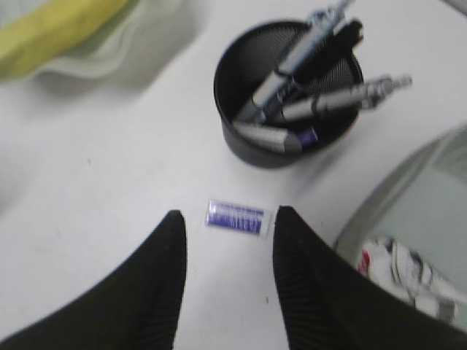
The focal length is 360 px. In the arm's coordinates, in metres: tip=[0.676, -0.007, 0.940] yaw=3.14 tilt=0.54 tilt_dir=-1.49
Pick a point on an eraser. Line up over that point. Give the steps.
Eraser: pixel (238, 216)
Spot straight below the gripper: (238, 217)
Offset right in the image ≈ 0.000 m
Offset up in the image ≈ 0.001 m
Image right, in the arm's axes = (cos(yaw), sin(yaw)) = (cos(3.14), sin(3.14)) = (-1.000, 0.002)
Image up, in the arm's axes = (-sin(yaw), cos(yaw)) = (-0.002, -1.000)
Move = offset right × image right + offset up × image up = 0.000 × (-1.000, 0.002) + 0.001 × (-0.002, -1.000) = (0.000, -0.001) m
Target = tip + move = (0.676, -0.007) + (0.000, -0.001) = (0.676, -0.008) m
Length of the move = √(0.000² + (-0.001)²) = 0.001 m
Lined up to begin with (within 0.02 m)? 0.001 < 0.02, so yes
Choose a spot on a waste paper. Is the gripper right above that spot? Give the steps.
Waste paper: pixel (398, 273)
Spot straight below the gripper: (238, 217)
Offset right in the image ≈ 0.109 m
Offset up in the image ≈ -0.037 m
Image right, in the arm's axes = (cos(yaw), sin(yaw)) = (cos(3.14), sin(3.14)) = (-1.000, 0.002)
Image up, in the arm's axes = (-sin(yaw), cos(yaw)) = (-0.002, -1.000)
Move = offset right × image right + offset up × image up = 0.109 × (-1.000, 0.002) + (-0.037) × (-0.002, -1.000) = (-0.109, 0.037) m
Target = tip + move = (0.676, -0.007) + (-0.109, 0.037) = (0.567, 0.030) m
Length of the move = √((-0.109)² + 0.037²) = 0.115 m
Lined up (within 0.02 m)? 0.115 ≥ 0.02, so no
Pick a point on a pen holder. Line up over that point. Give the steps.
Pen holder: pixel (289, 95)
Spot straight below the gripper: (238, 217)
Offset right in the image ≈ 0.033 m
Offset up in the image ≈ 0.077 m
Image right, in the arm's axes = (cos(yaw), sin(yaw)) = (cos(3.14), sin(3.14)) = (-1.000, 0.002)
Image up, in the arm's axes = (-sin(yaw), cos(yaw)) = (-0.002, -1.000)
Move = offset right × image right + offset up × image up = 0.033 × (-1.000, 0.002) + 0.077 × (-0.002, -1.000) = (-0.033, -0.077) m
Target = tip + move = (0.676, -0.007) + (-0.033, -0.077) = (0.643, -0.084) m
Length of the move = √((-0.033)² + (-0.077)²) = 0.084 m
Lined up to begin with (within 0.02 m)? 0.084 ≥ 0.02, so no
